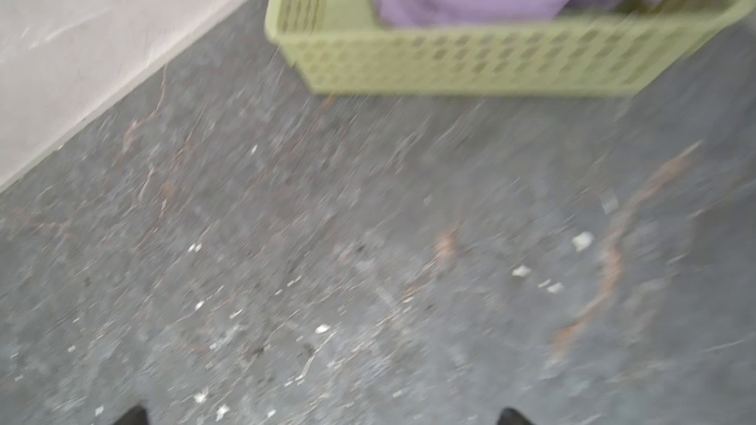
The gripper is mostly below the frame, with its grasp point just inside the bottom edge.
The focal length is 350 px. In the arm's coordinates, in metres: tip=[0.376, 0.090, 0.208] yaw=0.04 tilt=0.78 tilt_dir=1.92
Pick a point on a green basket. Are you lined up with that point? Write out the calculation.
Green basket: at (577, 54)
Where the gripper would land if it went straight down: (394, 359)
Offset right in the picture ≈ 0.140 m
Offset up in the picture ≈ 0.189 m
Picture right, in the arm's axes = (cos(yaw), sin(yaw)) = (cos(0.04), sin(0.04)) = (0.999, 0.040)
Picture up, in the arm's axes = (-sin(yaw), cos(yaw)) = (-0.040, 0.999)
Move = offset right × picture right + offset up × picture up = 0.140 × (0.999, 0.040) + 0.189 × (-0.040, 0.999) = (0.132, 0.194) m
Target = tip + move = (0.376, 0.090) + (0.132, 0.194) = (0.508, 0.284) m
Distance to move = √(0.132² + 0.194²) = 0.235 m
Lined up (within 0.02 m)? 0.235 ≥ 0.02, so no
